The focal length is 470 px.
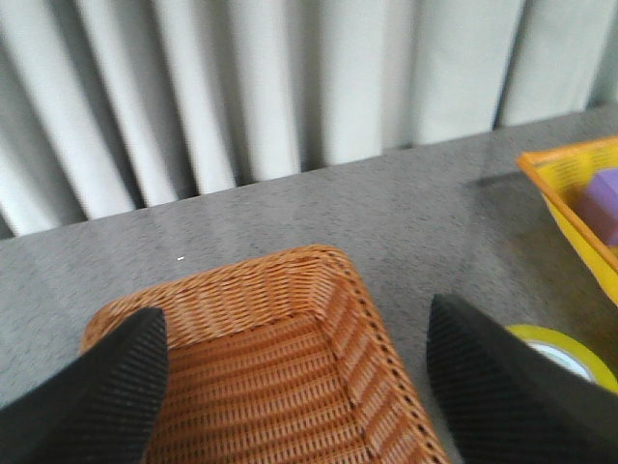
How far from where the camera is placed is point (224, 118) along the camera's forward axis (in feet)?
1.98

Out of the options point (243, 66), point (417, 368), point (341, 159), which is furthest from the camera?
point (341, 159)

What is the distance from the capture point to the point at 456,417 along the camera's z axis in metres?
0.10

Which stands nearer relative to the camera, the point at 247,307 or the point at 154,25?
the point at 247,307

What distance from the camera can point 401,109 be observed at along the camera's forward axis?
0.66 metres

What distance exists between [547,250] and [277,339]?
1.021ft

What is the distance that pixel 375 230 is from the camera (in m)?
0.57

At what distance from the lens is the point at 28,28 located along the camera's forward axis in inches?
18.54

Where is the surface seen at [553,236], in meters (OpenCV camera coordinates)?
(0.276, 0.029, 0.539)

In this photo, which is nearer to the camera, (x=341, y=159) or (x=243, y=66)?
(x=243, y=66)

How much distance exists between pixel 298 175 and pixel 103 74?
27.2 centimetres

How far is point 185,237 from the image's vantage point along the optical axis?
58.7 centimetres

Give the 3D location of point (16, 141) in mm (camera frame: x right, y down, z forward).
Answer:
(-338, -80, 551)

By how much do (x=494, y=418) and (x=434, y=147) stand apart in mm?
637

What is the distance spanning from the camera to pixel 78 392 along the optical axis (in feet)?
0.24

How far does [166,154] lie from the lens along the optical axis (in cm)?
61.4

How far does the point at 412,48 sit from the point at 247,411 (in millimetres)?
466

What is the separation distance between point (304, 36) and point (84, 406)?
1.808 feet

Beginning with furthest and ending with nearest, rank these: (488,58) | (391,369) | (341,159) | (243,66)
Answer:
(341,159)
(488,58)
(243,66)
(391,369)

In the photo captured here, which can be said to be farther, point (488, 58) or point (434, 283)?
point (488, 58)

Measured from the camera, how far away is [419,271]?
517 millimetres

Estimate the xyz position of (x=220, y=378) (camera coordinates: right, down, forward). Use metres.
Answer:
(-0.080, 0.151, 0.428)

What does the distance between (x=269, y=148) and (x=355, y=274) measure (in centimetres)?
25.6
